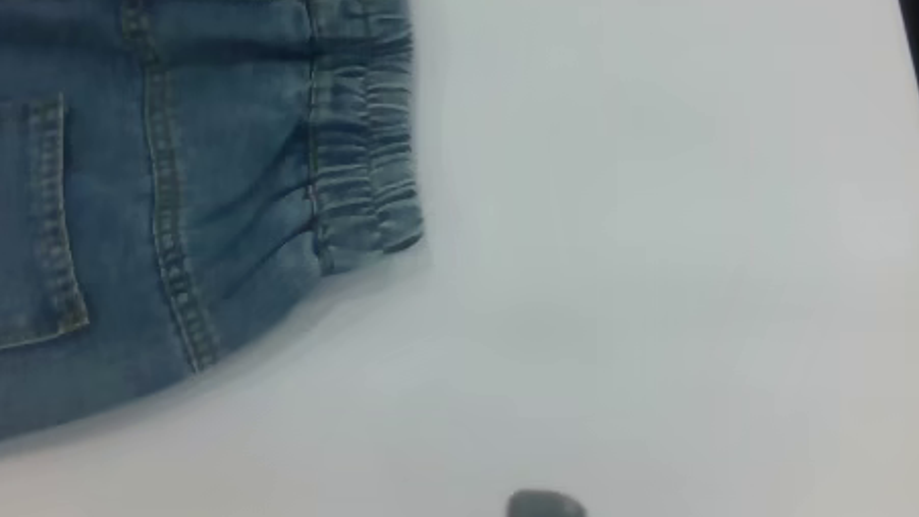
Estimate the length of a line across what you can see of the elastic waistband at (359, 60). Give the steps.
Real size ≈ 4.0 cm
Edges: (313, 62), (409, 58)
Size in pixels = √((409 − 313)² + (62 − 58)²) = 96 px
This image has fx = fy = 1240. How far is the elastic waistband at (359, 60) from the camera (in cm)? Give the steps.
Distance = focal length × real size / size in pixels = 1240 × 4.0 / 96 = 51.7 cm
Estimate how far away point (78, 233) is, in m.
0.474
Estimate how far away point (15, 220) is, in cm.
47.8
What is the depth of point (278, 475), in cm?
42.0
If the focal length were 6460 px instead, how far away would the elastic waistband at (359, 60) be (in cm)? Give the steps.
Distance = focal length × real size / size in pixels = 6460 × 4.0 / 96 = 269.2 cm
